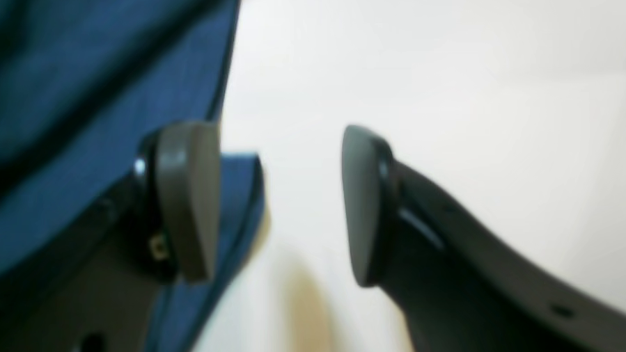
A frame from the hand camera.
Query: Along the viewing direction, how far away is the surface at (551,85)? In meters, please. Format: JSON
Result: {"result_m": 0.185}
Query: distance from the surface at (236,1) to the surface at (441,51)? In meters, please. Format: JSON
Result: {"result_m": 0.096}
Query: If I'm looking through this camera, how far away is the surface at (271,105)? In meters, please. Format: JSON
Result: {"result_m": 0.170}
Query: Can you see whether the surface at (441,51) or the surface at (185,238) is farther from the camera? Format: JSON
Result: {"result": "surface at (441,51)"}
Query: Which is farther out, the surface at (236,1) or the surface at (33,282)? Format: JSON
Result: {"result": "surface at (236,1)"}
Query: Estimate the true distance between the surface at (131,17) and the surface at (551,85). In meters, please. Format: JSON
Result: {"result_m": 0.195}
